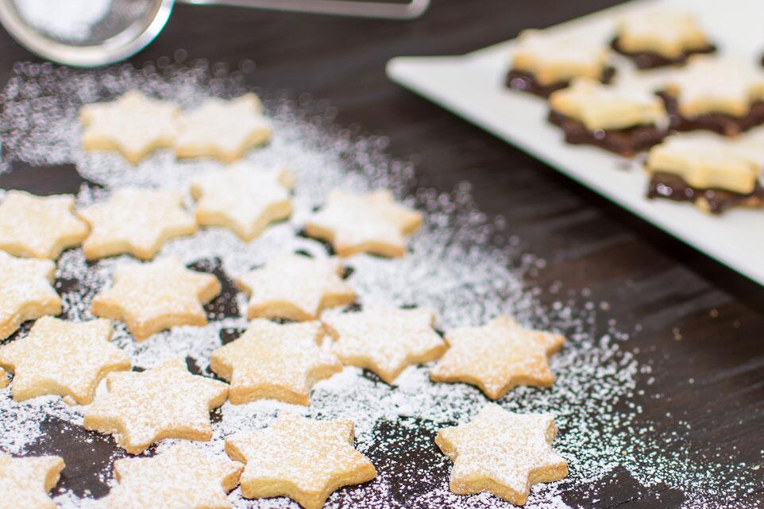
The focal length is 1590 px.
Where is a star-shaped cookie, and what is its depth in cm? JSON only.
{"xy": [156, 405], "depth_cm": 52.5}
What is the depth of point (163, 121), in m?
0.683
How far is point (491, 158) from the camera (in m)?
0.697
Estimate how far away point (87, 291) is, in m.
0.581
